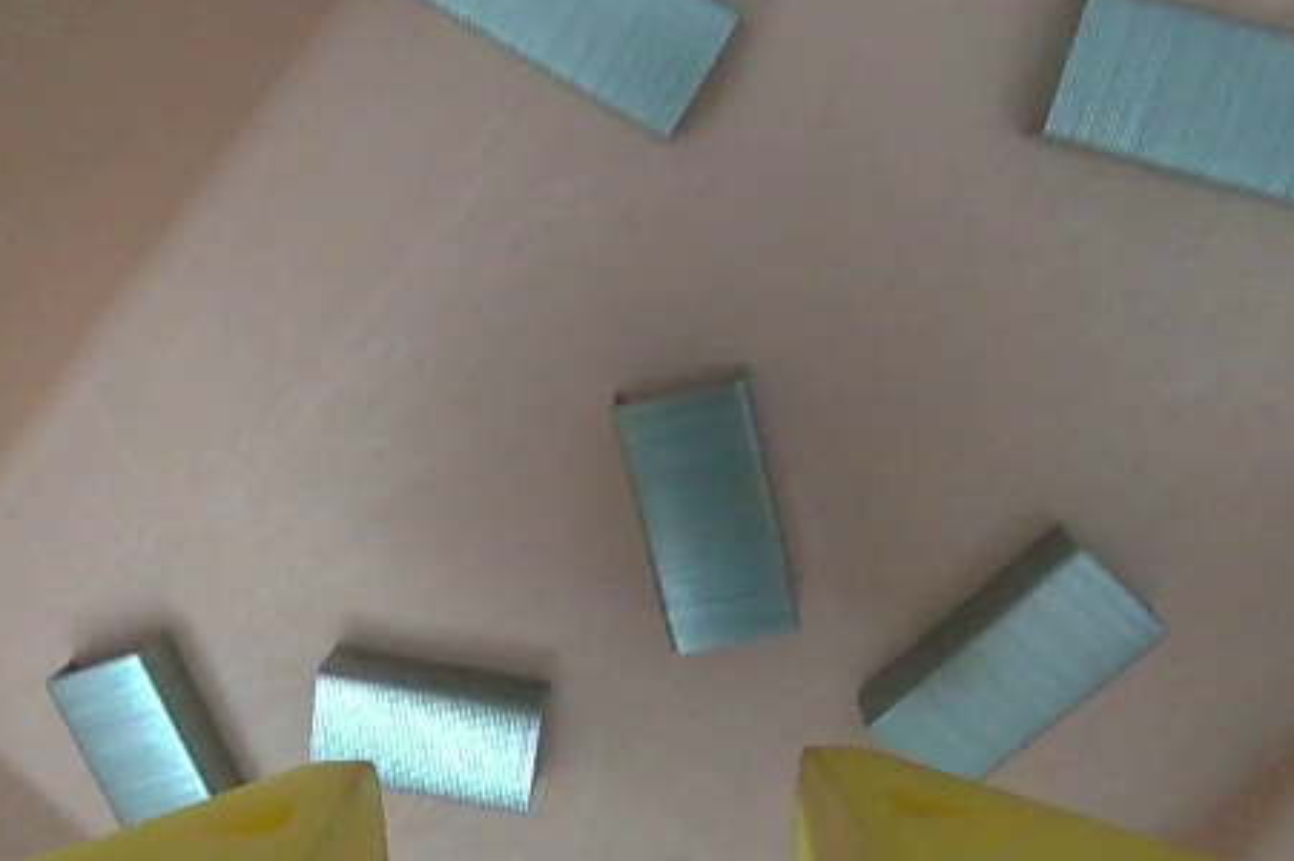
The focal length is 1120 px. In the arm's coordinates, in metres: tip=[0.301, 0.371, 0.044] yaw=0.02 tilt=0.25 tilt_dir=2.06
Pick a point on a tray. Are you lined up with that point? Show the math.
Tray: at (176, 210)
Going straight down, the gripper lands at: (614, 674)
Offset right in the image ≈ -0.042 m
Offset up in the image ≈ 0.048 m
Image right, in the arm's axes = (cos(yaw), sin(yaw)) = (cos(0.02), sin(0.02)) = (1.000, 0.020)
Image up, in the arm's axes = (-sin(yaw), cos(yaw)) = (-0.020, 1.000)
Move = offset right × image right + offset up × image up = -0.042 × (1.000, 0.020) + 0.048 × (-0.020, 1.000) = (-0.043, 0.047) m
New position = tip + move = (0.301, 0.371) + (-0.043, 0.047) = (0.258, 0.418) m
Distance to move = √((-0.043)² + 0.047²) = 0.064 m
Lined up (within 0.02 m)? 0.064 ≥ 0.02, so no
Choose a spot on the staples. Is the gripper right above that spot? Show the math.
Staples: at (710, 512)
Going straight down, the gripper lands at: (614, 674)
Offset right in the image ≈ 0.010 m
Offset up in the image ≈ 0.020 m
Image right, in the arm's axes = (cos(yaw), sin(yaw)) = (cos(0.02), sin(0.02)) = (1.000, 0.020)
Image up, in the arm's axes = (-sin(yaw), cos(yaw)) = (-0.020, 1.000)
Move = offset right × image right + offset up × image up = 0.010 × (1.000, 0.020) + 0.020 × (-0.020, 1.000) = (0.010, 0.020) m
New position = tip + move = (0.301, 0.371) + (0.010, 0.020) = (0.311, 0.391) m
Distance to move = √(0.010² + 0.020²) = 0.022 m
Lined up (within 0.02 m)? 0.022 ≥ 0.02, so no
